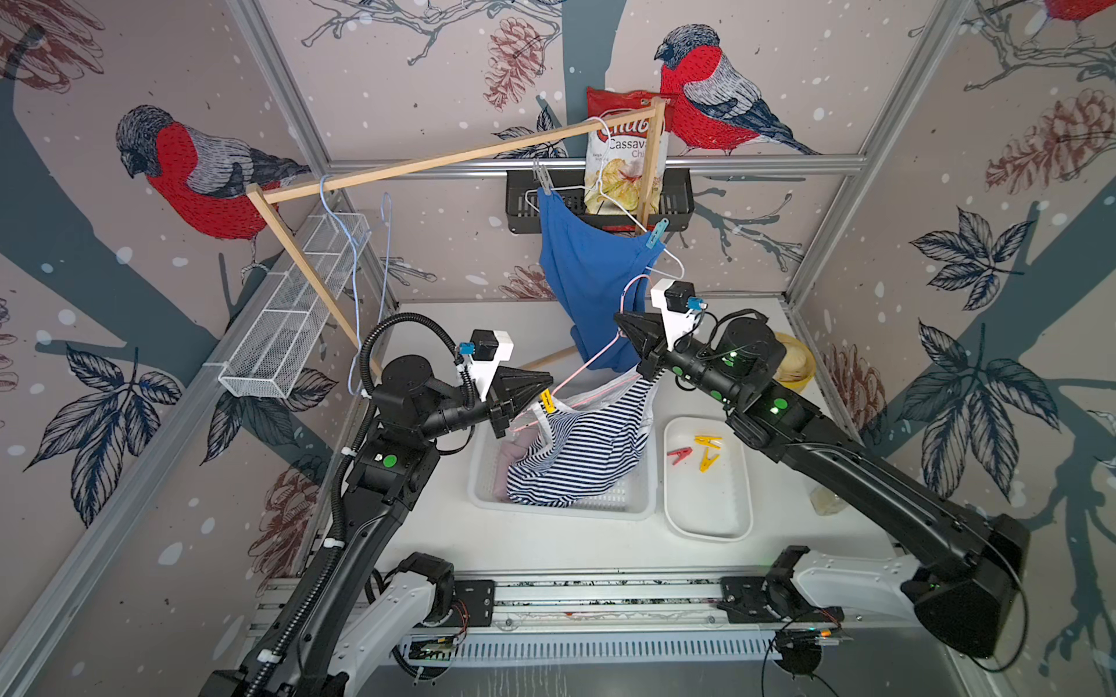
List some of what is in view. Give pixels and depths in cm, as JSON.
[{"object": "wooden clothes rack", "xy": [260, 196], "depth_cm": 53.1}, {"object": "white wire hanger", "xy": [598, 186], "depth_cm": 91.4}, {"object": "teal clothespin", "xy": [656, 236], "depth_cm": 71.7}, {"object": "grey clothespin", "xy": [542, 172], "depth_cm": 79.6}, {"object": "cassava chips bag", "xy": [616, 158], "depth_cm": 87.0}]
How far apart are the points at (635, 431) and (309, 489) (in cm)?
69.9
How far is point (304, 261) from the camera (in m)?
0.607
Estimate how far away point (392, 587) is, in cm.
60.8
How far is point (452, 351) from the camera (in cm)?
52.0
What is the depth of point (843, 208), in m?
1.021
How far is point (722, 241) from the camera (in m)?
1.178
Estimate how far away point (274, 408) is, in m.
0.810
